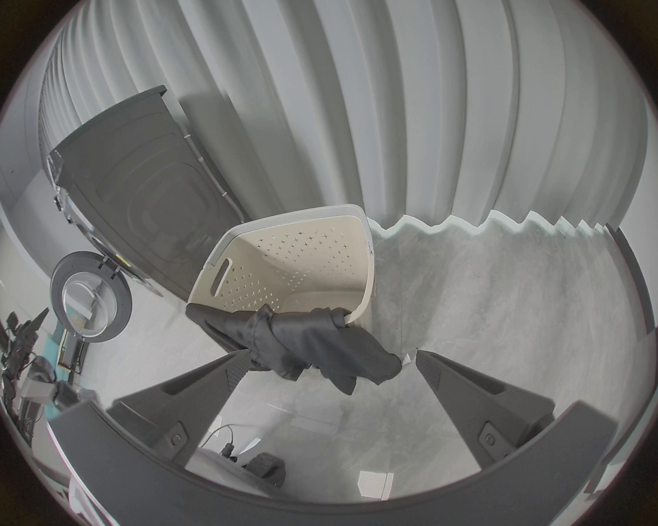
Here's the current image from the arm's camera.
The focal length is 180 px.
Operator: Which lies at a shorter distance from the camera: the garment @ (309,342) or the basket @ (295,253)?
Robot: garment
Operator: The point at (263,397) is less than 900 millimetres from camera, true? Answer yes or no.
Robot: yes
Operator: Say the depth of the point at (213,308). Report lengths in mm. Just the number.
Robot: 326
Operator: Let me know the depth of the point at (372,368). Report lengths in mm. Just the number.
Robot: 309
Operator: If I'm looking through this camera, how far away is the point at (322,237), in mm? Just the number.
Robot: 451
